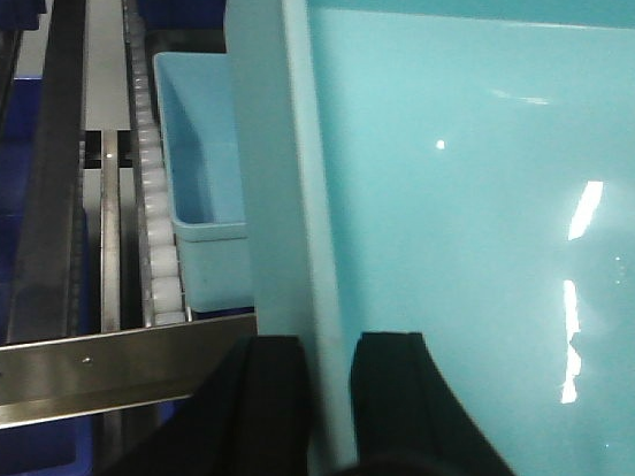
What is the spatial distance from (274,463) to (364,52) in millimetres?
177

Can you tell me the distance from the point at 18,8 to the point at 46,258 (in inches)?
15.56

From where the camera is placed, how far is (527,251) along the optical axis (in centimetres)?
21.9

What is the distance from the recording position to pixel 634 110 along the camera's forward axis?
25.6 centimetres

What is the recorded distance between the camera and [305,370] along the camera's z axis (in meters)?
0.109

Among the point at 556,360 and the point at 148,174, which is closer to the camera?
the point at 556,360

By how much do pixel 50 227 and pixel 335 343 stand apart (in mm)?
425

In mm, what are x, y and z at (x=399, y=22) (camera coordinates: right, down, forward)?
(33, -88, 227)

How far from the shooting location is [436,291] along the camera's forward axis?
0.200 m

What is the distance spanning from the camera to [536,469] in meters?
0.196

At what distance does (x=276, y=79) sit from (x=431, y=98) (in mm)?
120

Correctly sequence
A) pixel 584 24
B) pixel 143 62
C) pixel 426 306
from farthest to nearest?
pixel 143 62 → pixel 584 24 → pixel 426 306

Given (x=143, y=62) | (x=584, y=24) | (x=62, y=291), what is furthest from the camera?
(x=143, y=62)

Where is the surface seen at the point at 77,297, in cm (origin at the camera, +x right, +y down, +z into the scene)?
(-18.6, 4.6, 44.7)

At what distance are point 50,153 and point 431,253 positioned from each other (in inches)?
17.81

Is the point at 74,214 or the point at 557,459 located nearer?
the point at 557,459

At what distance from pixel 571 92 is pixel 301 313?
0.625 ft

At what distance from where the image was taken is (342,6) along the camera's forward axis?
0.221 metres

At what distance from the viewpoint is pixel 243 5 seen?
0.507 feet

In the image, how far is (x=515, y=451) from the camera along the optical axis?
196mm

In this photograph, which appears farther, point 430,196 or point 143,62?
point 143,62

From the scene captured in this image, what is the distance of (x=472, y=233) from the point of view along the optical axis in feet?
0.699

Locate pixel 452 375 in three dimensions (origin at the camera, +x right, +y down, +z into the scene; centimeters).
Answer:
(4.6, 4.7, 19.6)
